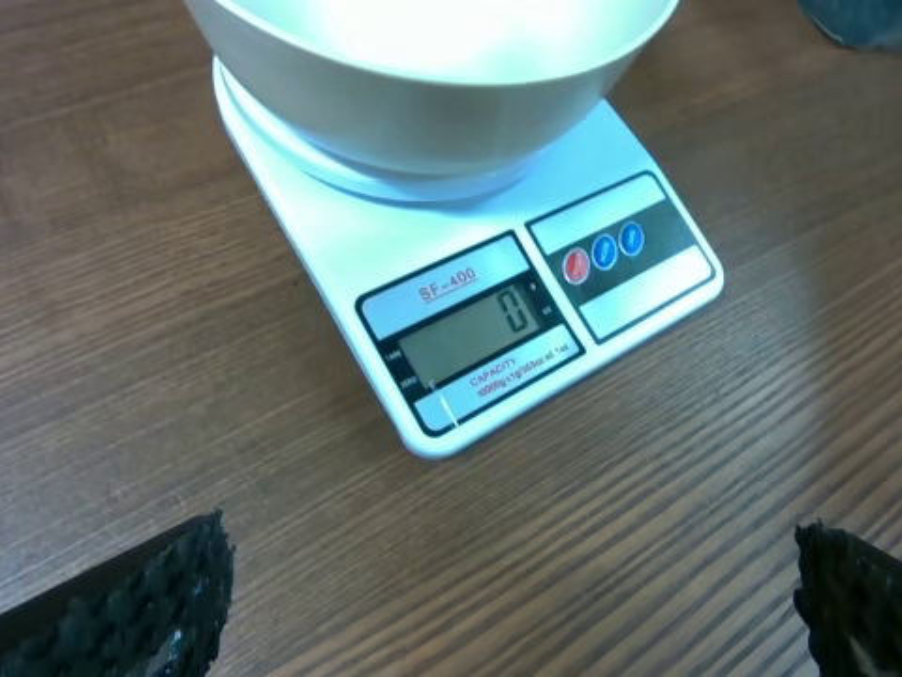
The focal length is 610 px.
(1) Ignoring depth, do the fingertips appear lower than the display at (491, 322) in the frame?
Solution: yes
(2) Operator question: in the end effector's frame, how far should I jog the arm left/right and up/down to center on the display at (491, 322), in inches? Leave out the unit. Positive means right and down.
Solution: [-0.5, 0.8]
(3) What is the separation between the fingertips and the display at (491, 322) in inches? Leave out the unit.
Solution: 5.3
